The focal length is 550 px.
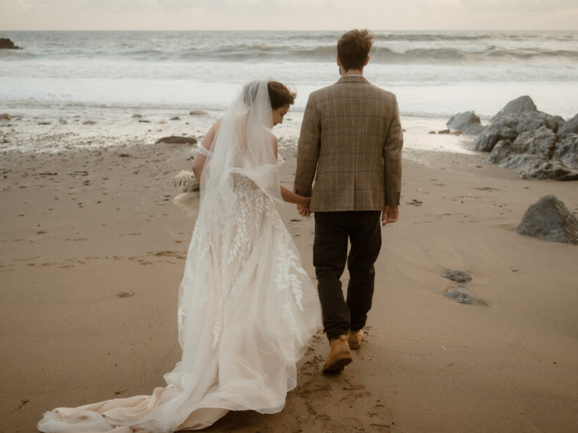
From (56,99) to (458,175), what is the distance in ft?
44.8

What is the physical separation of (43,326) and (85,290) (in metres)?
0.64

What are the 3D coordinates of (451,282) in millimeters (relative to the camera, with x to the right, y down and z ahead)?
(1433, 578, 4909)

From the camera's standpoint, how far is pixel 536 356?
3636 mm

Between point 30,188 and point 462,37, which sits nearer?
point 30,188

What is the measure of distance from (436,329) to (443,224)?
2.53m

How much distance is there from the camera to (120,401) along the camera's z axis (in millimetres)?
2915

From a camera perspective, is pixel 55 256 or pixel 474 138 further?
pixel 474 138

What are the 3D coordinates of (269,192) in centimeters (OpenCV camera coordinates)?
(-11, -14, 324)

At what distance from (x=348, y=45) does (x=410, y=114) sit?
40.3ft

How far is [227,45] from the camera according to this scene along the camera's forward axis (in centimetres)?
3564

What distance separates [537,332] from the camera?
3991mm

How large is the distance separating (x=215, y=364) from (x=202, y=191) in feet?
3.35

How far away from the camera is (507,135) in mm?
10737

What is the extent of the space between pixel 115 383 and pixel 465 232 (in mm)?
4167

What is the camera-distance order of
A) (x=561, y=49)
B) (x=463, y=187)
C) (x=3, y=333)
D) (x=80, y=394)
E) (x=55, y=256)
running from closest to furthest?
(x=80, y=394) < (x=3, y=333) < (x=55, y=256) < (x=463, y=187) < (x=561, y=49)

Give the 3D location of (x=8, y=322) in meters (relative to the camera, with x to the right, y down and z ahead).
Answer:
(-1.99, 0.75, 3.92)

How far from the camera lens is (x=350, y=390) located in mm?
3223

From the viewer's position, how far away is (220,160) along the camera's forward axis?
3212 millimetres

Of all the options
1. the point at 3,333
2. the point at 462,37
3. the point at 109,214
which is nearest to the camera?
the point at 3,333

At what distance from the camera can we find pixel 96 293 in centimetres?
447

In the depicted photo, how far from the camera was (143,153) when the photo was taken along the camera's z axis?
9.74 m

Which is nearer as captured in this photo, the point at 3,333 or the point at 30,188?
the point at 3,333
